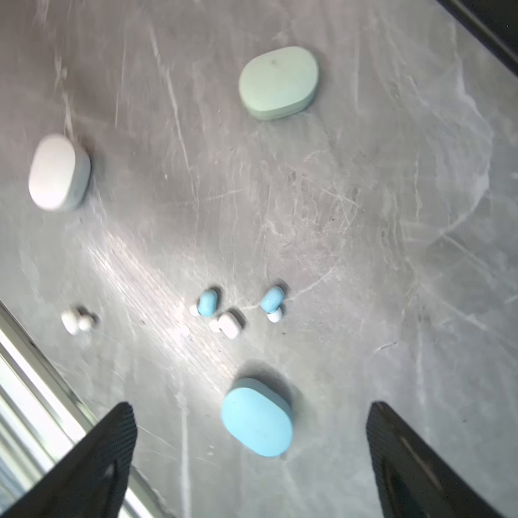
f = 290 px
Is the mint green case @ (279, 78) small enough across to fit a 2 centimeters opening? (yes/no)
No

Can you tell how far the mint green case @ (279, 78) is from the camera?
21.6 centimeters

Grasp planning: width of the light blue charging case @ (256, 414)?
5.9 centimeters

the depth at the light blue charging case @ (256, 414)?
22.5 centimeters

